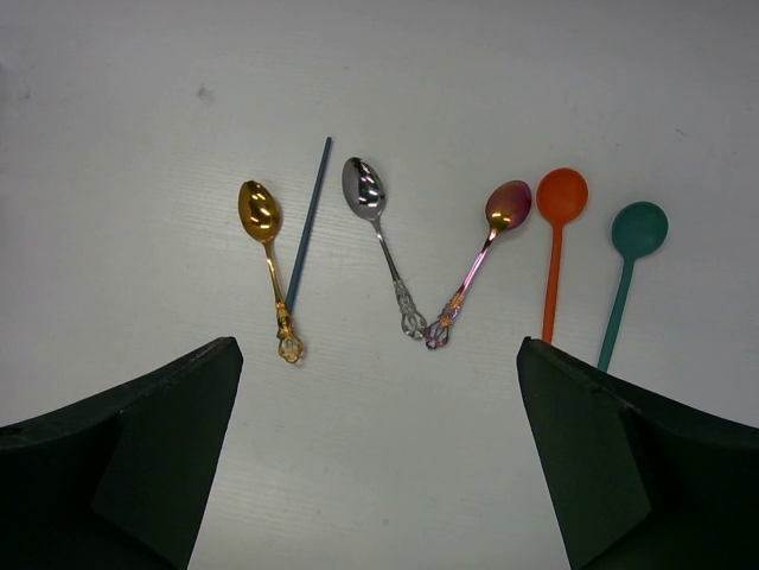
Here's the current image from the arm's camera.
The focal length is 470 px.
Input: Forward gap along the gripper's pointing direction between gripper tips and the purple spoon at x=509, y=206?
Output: 8.5 in.
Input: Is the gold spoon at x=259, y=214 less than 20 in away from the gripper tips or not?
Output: Yep.
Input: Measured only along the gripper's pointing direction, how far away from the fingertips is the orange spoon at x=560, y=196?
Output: 8.8 in.
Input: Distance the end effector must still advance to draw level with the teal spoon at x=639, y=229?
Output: 7.6 in.
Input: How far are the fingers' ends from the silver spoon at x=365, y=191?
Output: 10.5 in.
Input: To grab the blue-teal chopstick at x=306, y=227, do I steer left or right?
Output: Left.
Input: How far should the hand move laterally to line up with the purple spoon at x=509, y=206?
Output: 4.3 in to the right.
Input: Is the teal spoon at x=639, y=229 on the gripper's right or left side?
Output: Right.
